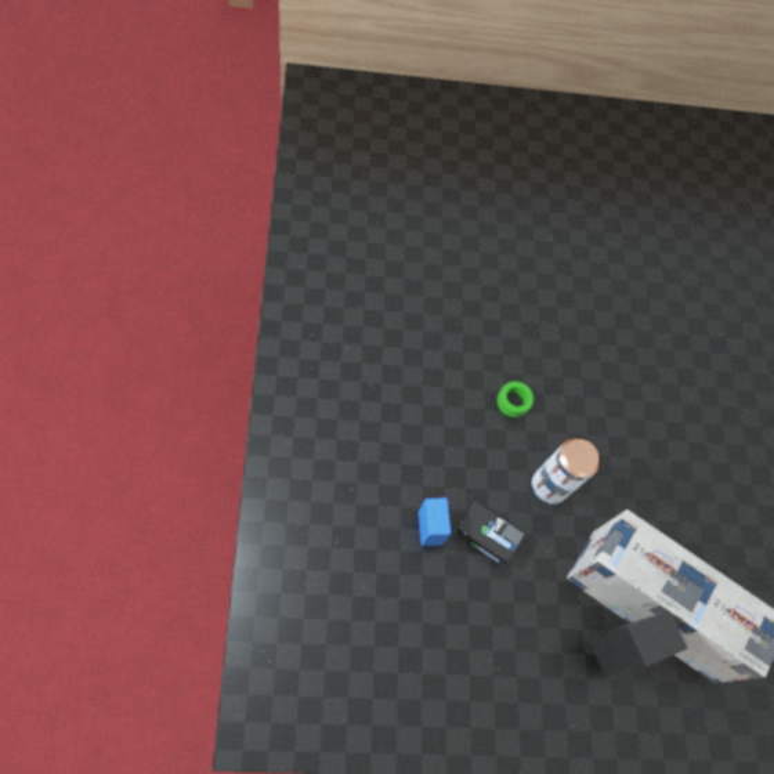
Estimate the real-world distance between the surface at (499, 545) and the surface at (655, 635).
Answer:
About 223 mm.
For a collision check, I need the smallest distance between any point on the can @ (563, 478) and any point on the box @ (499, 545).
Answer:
About 63 mm.
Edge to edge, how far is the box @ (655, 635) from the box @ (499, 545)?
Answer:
About 144 mm.
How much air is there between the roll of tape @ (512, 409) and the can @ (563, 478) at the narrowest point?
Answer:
About 85 mm.
